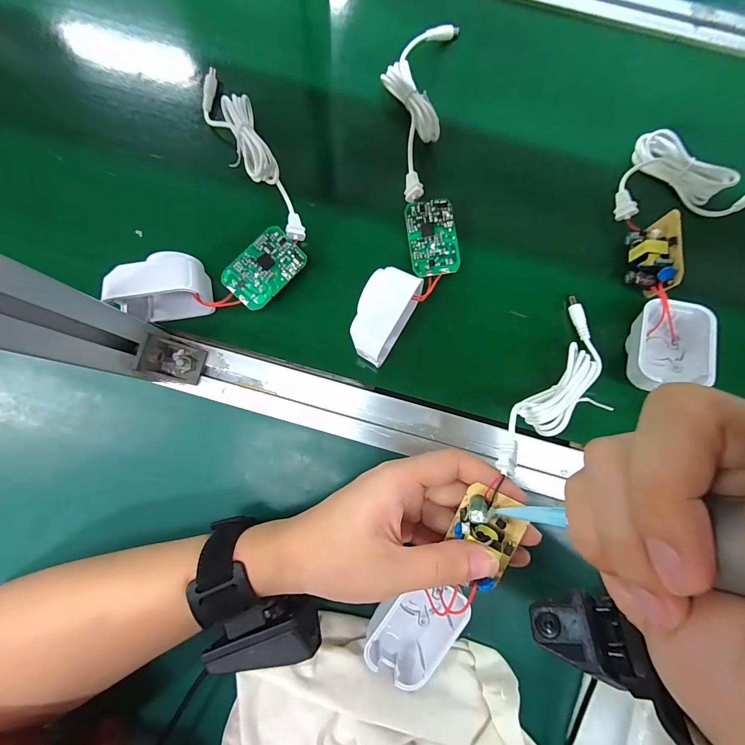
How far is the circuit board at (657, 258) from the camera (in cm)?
28.1
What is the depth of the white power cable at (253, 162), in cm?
30.3
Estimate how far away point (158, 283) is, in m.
0.25
